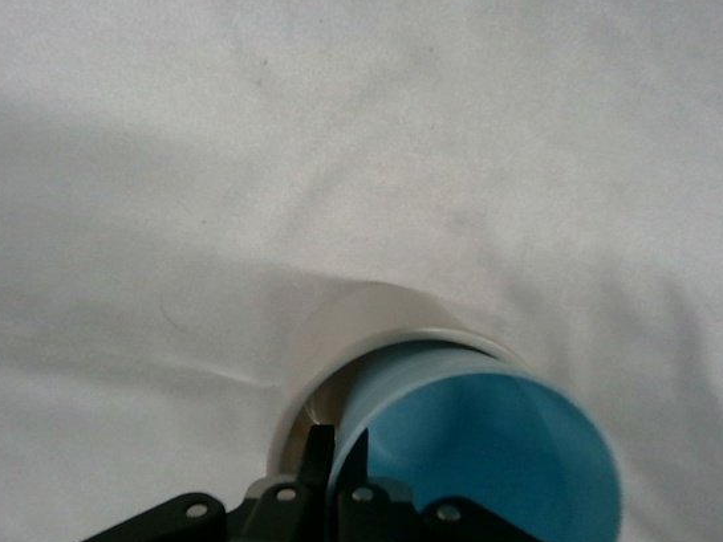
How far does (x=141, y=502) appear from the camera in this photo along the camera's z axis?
0.817ft

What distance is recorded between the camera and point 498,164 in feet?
0.741

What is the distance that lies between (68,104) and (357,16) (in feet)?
0.405

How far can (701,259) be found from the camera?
240mm

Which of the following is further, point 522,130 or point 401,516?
point 522,130

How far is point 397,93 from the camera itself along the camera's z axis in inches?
8.57

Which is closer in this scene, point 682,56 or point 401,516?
point 401,516

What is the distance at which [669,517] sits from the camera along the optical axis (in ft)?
0.877

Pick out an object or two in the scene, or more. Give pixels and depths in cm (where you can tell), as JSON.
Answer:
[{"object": "white mug", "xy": [366, 329]}, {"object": "cup", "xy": [499, 471], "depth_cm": 19.2}]

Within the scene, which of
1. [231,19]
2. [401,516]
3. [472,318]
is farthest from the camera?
[472,318]

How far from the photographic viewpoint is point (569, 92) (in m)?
0.221

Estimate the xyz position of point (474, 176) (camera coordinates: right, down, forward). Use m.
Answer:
(0.050, -0.042, 0.226)

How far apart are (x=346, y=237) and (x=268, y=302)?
0.046m

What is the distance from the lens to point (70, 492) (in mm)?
246

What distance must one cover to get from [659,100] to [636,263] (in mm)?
74

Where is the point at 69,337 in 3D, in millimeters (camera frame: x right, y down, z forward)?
(-131, 30, 230)

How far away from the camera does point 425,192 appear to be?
22.7 cm

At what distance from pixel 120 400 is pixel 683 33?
0.300 metres
